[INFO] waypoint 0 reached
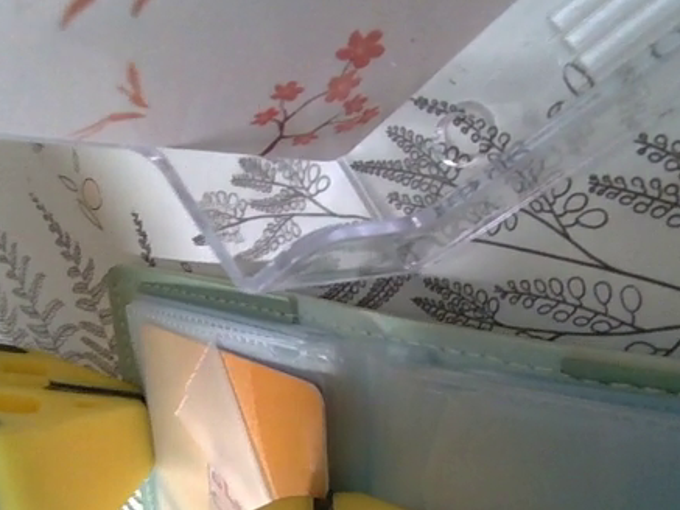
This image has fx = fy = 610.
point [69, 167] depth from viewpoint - 5.5 inches
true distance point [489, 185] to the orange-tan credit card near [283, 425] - 2.0 inches
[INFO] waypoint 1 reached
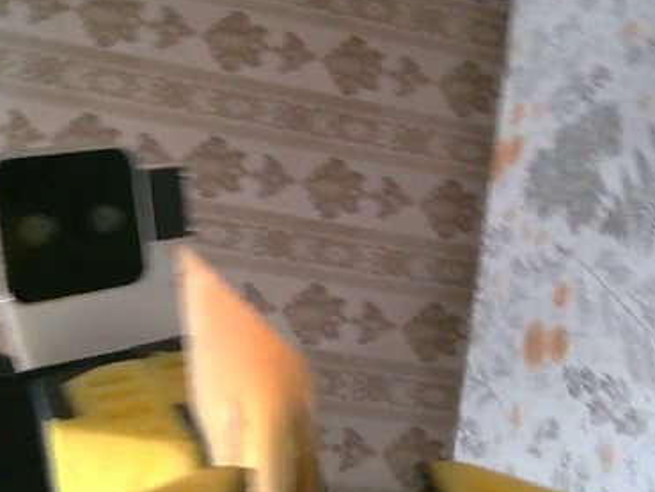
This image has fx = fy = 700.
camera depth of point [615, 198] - 19.5 inches
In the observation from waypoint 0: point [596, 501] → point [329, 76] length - 2.4 inches
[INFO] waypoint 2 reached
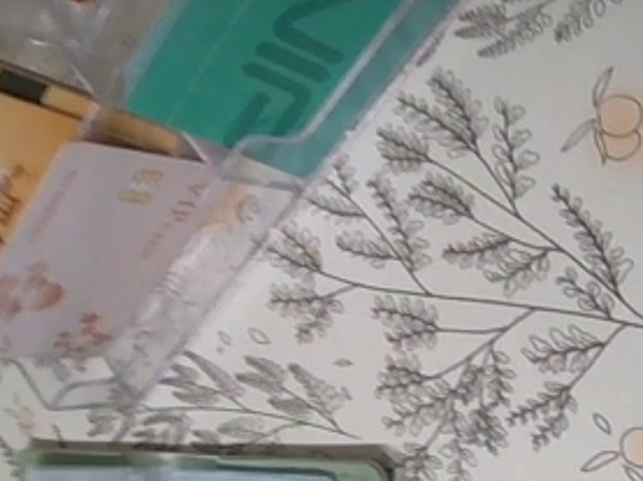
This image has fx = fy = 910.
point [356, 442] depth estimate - 9.3 inches
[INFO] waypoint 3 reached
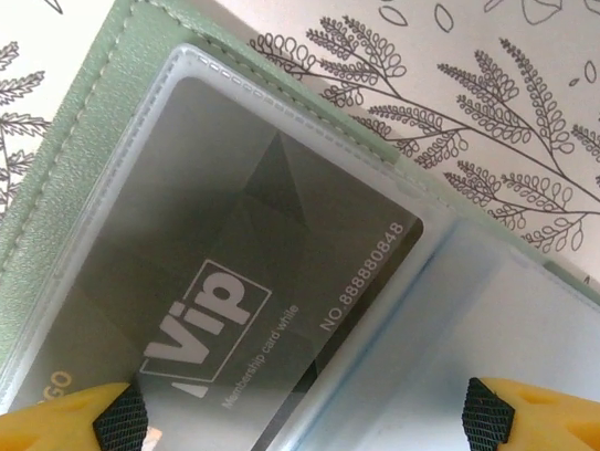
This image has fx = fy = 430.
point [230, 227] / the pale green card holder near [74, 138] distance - 1.3 inches
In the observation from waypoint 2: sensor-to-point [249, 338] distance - 10.1 inches
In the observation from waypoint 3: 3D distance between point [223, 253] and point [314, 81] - 1.5 inches
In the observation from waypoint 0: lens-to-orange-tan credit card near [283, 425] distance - 4.0 inches
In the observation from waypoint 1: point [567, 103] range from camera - 23.3 inches
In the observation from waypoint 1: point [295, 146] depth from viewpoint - 30.3 inches
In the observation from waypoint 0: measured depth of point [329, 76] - 2.8 inches
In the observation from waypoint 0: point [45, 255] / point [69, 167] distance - 1.2 inches
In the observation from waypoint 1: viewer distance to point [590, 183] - 21.1 inches
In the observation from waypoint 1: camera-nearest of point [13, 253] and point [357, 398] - Point [13, 253]
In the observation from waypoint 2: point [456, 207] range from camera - 8.5 inches
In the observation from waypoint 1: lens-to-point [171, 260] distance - 8.2 inches
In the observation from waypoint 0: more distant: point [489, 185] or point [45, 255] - Point [45, 255]
